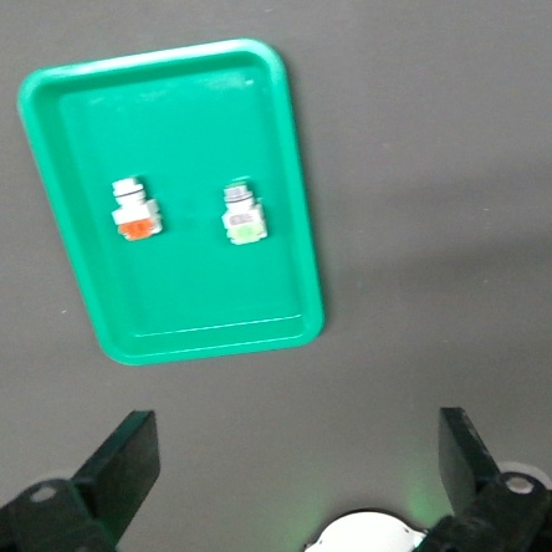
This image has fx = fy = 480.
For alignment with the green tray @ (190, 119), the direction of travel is left.
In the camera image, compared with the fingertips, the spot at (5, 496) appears lower.
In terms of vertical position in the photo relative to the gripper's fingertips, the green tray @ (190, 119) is further up.
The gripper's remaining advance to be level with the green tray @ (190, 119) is 13.9 inches.
